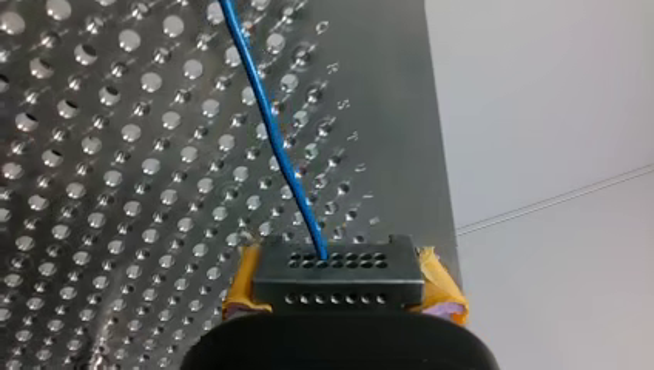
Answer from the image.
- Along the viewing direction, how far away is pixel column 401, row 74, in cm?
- Maybe 23 cm.
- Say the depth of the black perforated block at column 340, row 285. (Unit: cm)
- Somewhere near 11 cm.
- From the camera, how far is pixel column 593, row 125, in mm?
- Estimated at 1087 mm.
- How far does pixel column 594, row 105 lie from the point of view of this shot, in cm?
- Estimated at 106 cm.
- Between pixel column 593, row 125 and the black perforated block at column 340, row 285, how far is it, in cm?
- I'd say 117 cm.
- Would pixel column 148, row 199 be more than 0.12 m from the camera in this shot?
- yes
